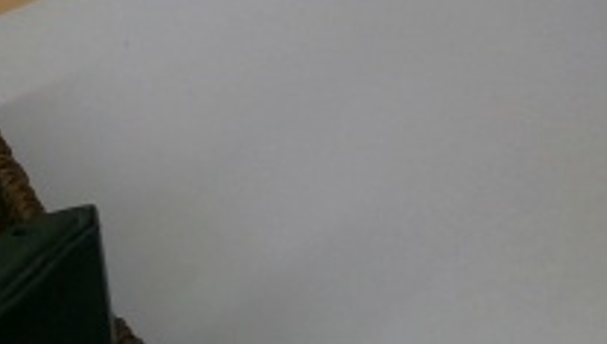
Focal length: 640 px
| the surface at [480, 33] / the surface at [544, 228] distance | 14.5 cm |
| camera-to-surface at [293, 225] distance | 29.9 cm |
| the surface at [480, 33] depth | 38.6 cm |
| the surface at [220, 129] distance to camera | 33.9 cm |
| range to the surface at [544, 228] | 29.5 cm |
| estimated depth of the surface at [351, 13] | 40.0 cm |
| distance between the surface at [398, 94] and the surface at [293, 225] | 10.5 cm |
